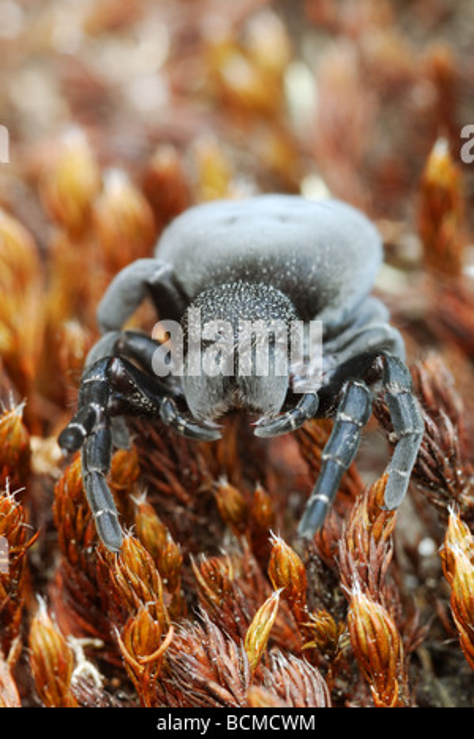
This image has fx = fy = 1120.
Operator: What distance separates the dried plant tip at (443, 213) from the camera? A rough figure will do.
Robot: 0.05 meters
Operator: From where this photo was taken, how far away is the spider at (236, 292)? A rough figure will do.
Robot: 0.04 meters
